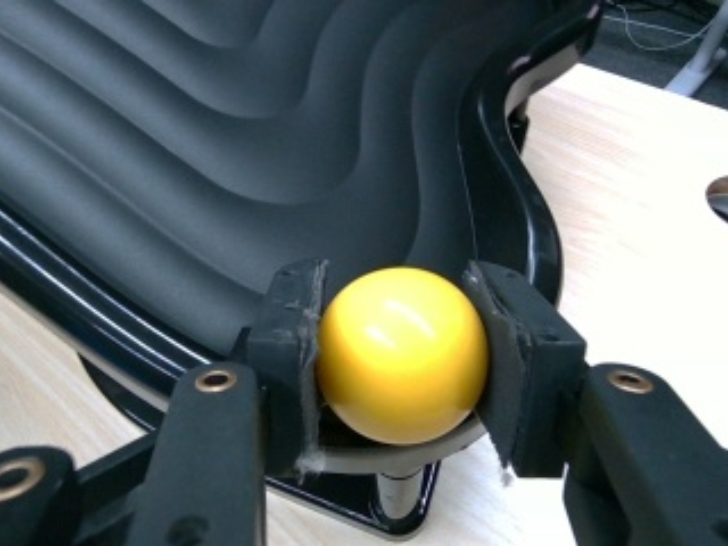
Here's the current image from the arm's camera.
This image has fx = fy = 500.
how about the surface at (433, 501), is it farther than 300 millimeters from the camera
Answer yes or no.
no
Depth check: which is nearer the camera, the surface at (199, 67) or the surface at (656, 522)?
surface at (656, 522)
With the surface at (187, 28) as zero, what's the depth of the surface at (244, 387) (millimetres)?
-93
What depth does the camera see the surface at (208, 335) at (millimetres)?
104
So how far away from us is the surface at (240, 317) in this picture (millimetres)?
112
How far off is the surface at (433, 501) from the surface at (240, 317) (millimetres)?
132
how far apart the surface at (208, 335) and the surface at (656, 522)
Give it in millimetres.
84
